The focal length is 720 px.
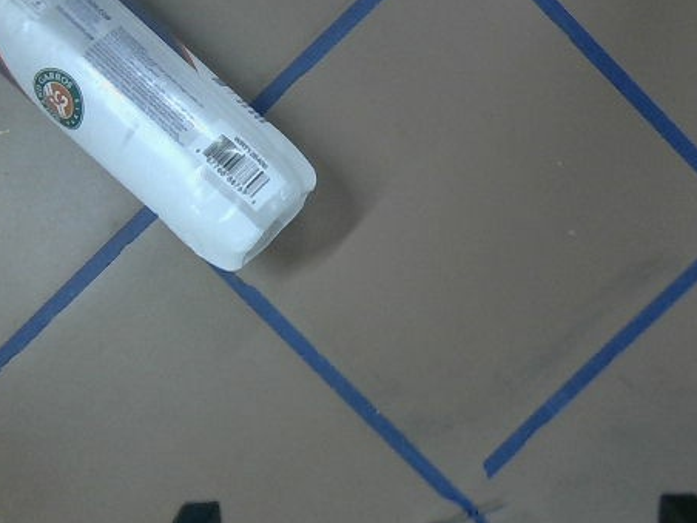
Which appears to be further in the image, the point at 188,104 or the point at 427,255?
the point at 427,255

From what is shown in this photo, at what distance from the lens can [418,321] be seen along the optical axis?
1.360 ft

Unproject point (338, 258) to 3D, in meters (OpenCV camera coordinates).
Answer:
(-0.006, -0.002, 0.415)

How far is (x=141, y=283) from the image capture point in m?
0.42

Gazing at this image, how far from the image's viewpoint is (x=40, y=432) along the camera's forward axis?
0.43 metres

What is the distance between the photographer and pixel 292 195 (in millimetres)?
350

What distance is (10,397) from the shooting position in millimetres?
428

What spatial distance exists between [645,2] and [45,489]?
0.45 metres

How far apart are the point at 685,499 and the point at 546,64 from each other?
0.31 m

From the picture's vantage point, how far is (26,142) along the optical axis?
1.377 feet

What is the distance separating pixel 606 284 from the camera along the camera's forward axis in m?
0.41

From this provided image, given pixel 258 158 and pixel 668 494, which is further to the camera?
pixel 668 494

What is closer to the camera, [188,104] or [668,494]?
[188,104]

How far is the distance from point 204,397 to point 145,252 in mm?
91

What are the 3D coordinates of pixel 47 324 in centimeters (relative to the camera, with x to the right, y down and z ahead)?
(-17.5, 3.7, 42.4)

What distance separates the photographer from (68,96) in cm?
34.8

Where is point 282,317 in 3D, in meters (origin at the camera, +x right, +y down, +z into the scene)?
(-0.038, 0.032, 0.418)

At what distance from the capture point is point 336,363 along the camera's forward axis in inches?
16.46

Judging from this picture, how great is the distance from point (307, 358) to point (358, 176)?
0.360 feet

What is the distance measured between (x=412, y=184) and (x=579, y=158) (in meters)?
0.10

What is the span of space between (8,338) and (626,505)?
37.5 centimetres
